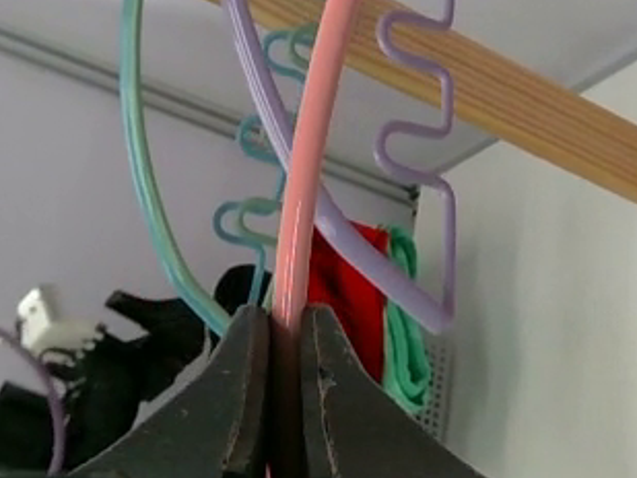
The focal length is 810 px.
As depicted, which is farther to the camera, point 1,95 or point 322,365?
point 1,95

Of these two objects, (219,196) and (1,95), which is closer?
(1,95)

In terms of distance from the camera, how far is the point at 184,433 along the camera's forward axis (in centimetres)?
8.7

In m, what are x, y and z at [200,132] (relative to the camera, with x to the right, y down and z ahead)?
(-0.161, -0.146, 1.104)

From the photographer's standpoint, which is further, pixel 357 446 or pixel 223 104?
pixel 223 104

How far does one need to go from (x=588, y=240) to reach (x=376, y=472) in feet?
2.45

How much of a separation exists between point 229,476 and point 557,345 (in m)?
0.74

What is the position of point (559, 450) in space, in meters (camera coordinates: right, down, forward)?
(0.213, 0.187, 0.724)

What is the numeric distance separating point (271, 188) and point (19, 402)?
542 mm

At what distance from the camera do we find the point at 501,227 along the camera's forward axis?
926 millimetres

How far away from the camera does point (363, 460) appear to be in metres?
0.08

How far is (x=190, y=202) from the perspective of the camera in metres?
1.07

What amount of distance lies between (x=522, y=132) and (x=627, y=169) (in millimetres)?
84

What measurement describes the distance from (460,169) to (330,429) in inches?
38.83

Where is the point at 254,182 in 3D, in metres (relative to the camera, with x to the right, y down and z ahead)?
(-0.089, -0.079, 1.126)

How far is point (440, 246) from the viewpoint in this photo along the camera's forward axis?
1.04m

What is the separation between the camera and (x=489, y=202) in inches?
38.05

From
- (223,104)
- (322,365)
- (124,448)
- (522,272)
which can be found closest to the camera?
(124,448)

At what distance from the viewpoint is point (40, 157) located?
1.00 m

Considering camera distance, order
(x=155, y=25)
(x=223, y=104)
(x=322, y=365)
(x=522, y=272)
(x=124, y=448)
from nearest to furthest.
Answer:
(x=124, y=448)
(x=322, y=365)
(x=522, y=272)
(x=155, y=25)
(x=223, y=104)

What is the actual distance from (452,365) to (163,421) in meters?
0.86

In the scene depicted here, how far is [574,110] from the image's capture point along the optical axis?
0.51 metres

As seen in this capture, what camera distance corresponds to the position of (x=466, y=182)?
103.0 cm
